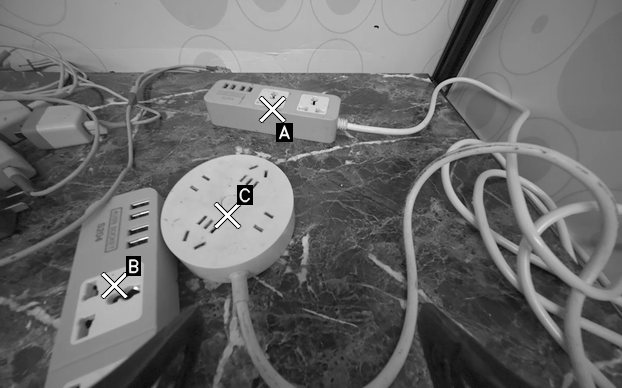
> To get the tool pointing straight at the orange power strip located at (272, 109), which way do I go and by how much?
Left 4.1 centimeters, then up 5.5 centimeters.
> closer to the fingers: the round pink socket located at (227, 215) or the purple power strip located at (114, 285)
The round pink socket.
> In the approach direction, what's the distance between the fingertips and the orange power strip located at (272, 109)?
About 20.0 centimeters.
